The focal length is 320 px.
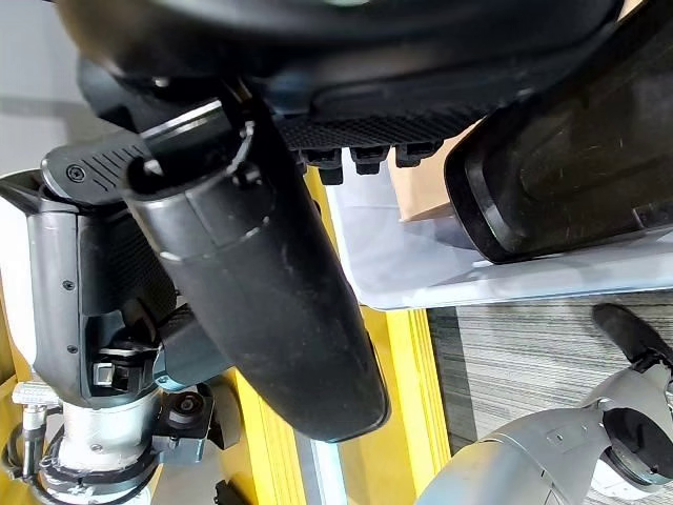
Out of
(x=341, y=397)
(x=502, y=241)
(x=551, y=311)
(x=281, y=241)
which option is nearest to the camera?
(x=281, y=241)

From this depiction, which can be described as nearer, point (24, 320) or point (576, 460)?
point (24, 320)

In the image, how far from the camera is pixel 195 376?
6.30 inches

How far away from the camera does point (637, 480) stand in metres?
0.288

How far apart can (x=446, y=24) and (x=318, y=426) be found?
0.097m

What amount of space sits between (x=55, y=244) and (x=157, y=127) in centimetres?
10.5

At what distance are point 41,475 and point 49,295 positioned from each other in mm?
123

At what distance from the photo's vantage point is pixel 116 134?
0.120 metres

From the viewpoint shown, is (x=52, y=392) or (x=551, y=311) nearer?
(x=52, y=392)

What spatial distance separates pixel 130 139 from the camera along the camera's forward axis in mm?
121

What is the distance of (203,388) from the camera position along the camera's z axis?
0.747ft

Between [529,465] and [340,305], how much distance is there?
0.908 feet

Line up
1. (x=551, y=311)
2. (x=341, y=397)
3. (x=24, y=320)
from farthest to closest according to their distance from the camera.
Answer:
(x=551, y=311) > (x=24, y=320) > (x=341, y=397)

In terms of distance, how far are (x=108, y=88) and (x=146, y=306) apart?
0.124 metres

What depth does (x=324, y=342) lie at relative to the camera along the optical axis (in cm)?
7.8

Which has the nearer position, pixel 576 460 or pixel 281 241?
pixel 281 241

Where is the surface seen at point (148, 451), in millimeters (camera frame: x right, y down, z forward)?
(-111, 115, 188)

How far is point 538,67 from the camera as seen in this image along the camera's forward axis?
50 mm

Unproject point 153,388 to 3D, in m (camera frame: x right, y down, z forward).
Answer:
(-0.097, 0.069, 0.168)

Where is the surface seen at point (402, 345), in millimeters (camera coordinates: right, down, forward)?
(160, 209, 766)

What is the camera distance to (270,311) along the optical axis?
0.068 metres

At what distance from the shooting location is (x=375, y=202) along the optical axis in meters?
0.471
